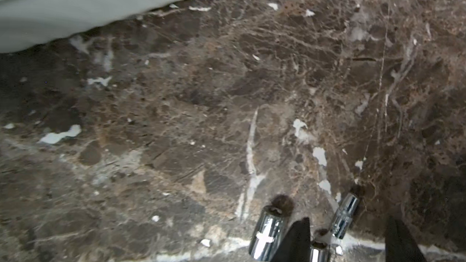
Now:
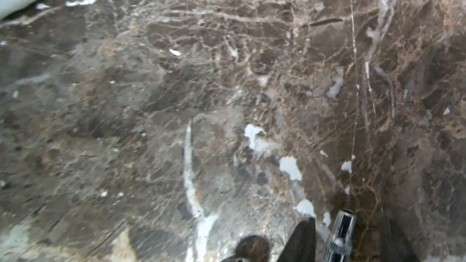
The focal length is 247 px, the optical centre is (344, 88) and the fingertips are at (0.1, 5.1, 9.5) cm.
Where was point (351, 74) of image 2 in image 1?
[374, 100]
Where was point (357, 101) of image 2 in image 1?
[375, 120]
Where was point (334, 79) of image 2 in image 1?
[362, 101]
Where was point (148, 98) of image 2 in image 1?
[232, 85]
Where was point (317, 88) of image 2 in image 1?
[349, 105]
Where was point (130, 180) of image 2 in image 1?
[211, 138]
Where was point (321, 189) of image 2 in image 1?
[338, 175]
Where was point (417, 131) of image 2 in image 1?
[413, 152]
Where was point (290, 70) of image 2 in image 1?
[332, 88]
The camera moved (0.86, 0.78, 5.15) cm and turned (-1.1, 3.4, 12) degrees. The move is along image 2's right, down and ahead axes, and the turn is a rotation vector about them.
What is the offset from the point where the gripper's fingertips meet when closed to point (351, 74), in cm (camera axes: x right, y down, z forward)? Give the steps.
Match in image 1: (374, 100)
Lens distortion: small, but non-square pixels can throw off triangulation
Depth ≈ 12.8 cm
Right of the camera = (x - centre x) · depth / focal length = (351 - 344) · 12.8 / 247 = 0.4 cm
Down from the camera = (y - centre y) · depth / focal length = (74 - 88) · 12.8 / 247 = -0.7 cm
Offset = (right, down, depth) - fingertips = (0.4, -0.7, 12.8) - (0.1, 5.1, 9.5) = (0.3, -5.8, 3.3) cm
Between the fingers? no
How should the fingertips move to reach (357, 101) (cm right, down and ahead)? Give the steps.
Match in image 1: (375, 120)
Lens distortion: small
Corrected for the turn = (375, 120) rotated by (1.1, -3.4, -12) degrees = (366, 109)
Parallax in x = 366 - 357 = 9 px, too small to triangulate
Depth ≈ 12.6 cm
Right of the camera = (x - centre x) · depth / focal length = (357 - 344) · 12.6 / 247 = 0.7 cm
Down from the camera = (y - centre y) · depth / focal length = (101 - 88) · 12.6 / 247 = 0.7 cm
Offset = (right, down, depth) - fingertips = (0.7, 0.7, 12.6) - (0.1, 5.1, 9.5) = (0.6, -4.4, 3.1) cm
Between the fingers? no
